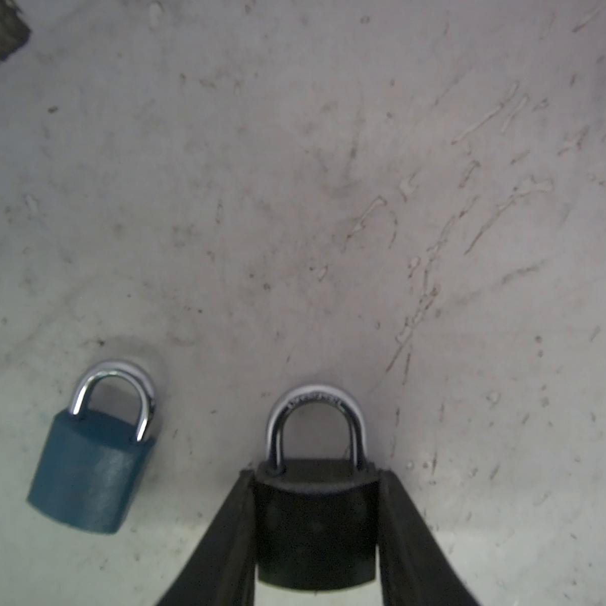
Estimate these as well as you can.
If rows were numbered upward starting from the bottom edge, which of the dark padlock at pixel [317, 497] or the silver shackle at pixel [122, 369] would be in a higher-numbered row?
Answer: The silver shackle
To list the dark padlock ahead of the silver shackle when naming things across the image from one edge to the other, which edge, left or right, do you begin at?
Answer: Right
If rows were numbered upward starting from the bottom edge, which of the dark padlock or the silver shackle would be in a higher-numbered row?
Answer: The silver shackle
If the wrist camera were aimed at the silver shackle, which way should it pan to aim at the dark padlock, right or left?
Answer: Right
